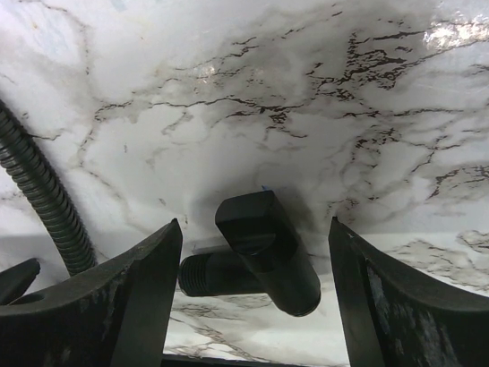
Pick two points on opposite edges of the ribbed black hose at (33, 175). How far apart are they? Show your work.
True span ≈ 1.6 cm
Opposite edges: (18, 186), (50, 164)
Span in pixels = √((50 - 18)² + (186 - 164)²) = 39 px
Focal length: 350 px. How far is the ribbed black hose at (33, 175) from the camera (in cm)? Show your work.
Distance = focal length · true span / span in pixels = 350 · 1.6 / 39 = 14.4 cm
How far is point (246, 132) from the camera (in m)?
0.129
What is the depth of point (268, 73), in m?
0.113
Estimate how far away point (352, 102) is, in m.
0.115
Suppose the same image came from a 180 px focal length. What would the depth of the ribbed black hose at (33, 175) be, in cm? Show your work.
Distance = focal length · true span / span in pixels = 180 · 1.6 / 39 = 7.4 cm
